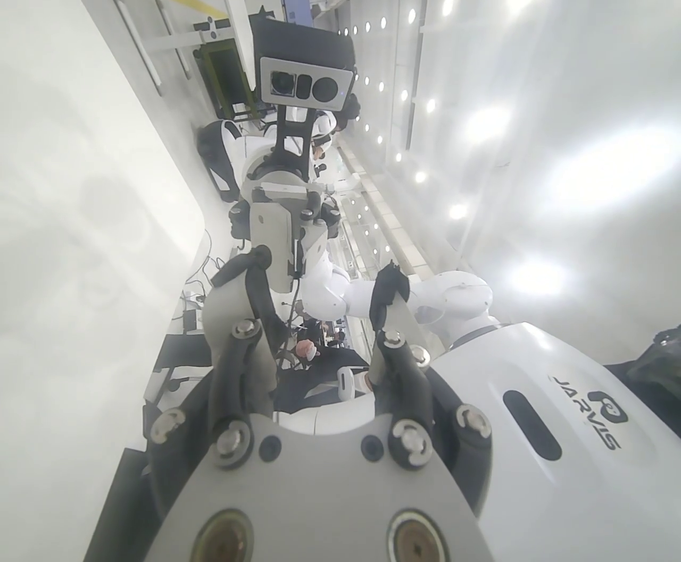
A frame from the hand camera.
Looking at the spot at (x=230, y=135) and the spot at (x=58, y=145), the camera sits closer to the spot at (x=58, y=145).
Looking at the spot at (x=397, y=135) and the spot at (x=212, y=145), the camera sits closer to the spot at (x=212, y=145).
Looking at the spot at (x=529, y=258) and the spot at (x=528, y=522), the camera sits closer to the spot at (x=528, y=522).
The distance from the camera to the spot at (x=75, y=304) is 0.3 m.
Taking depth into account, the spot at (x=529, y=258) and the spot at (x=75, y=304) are 4.2 m apart.
